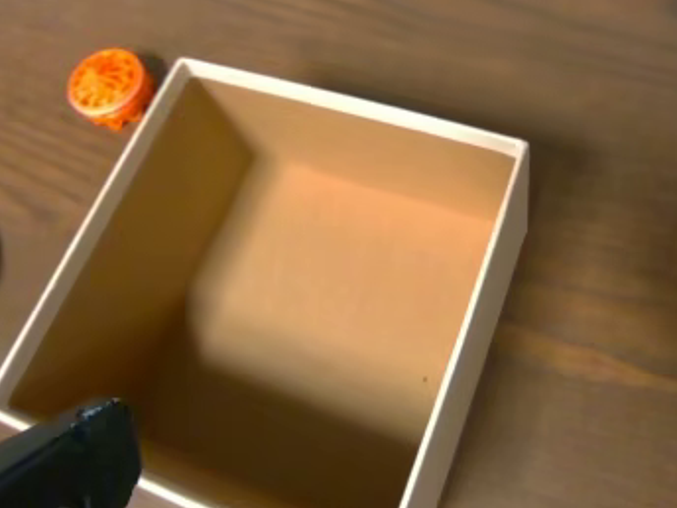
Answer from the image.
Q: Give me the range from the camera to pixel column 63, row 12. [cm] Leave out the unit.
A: 51.2
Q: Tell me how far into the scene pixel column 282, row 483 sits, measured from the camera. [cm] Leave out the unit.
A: 34.7
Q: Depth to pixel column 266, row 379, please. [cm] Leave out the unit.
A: 36.9
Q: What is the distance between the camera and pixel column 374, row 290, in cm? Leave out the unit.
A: 36.9
